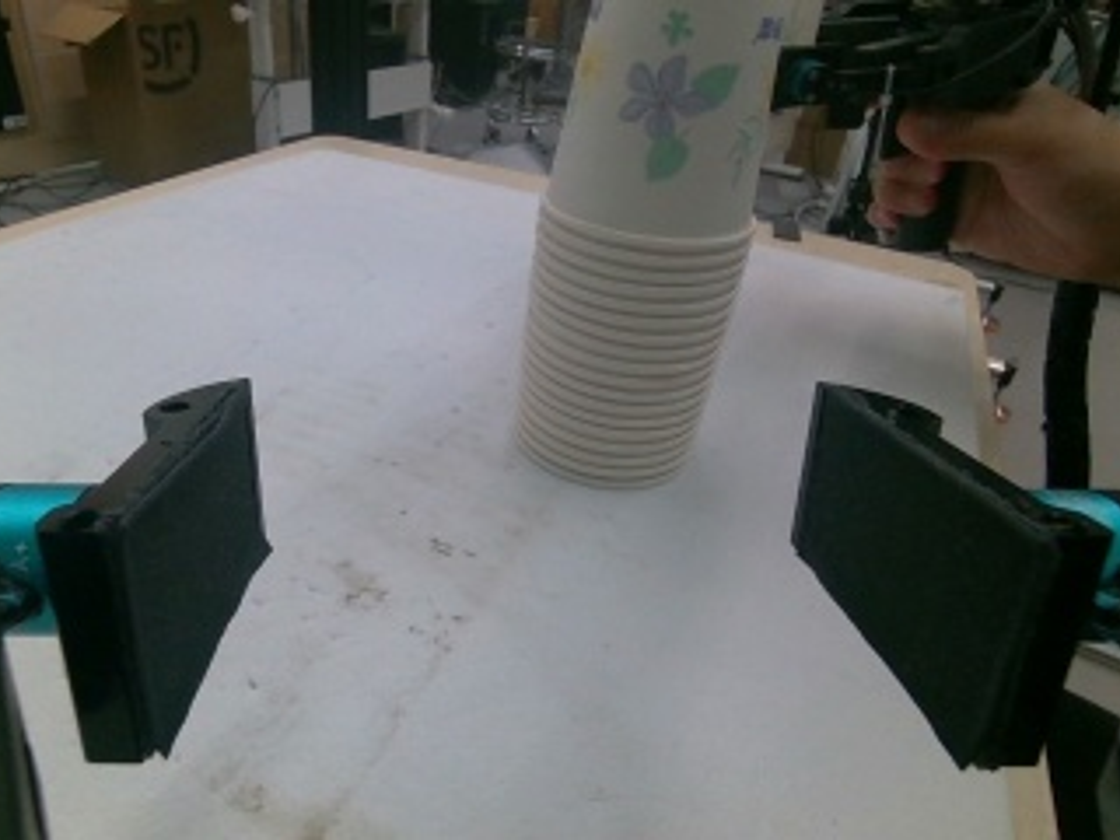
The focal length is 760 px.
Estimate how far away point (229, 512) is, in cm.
9.4
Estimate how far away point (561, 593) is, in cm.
23.3
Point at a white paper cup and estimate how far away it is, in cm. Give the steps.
Pixel: (677, 61)
Opposite edges: (573, 92), (766, 127)
Size in pixels = sqrt((766 - 573)**2 + (127 - 92)**2) = 196 px
Real size ~ 5.8 cm
Distance from the camera = focal length * real size / size in pixels = 760 * 5.8 / 196 = 22.5 cm
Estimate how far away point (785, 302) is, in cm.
44.5
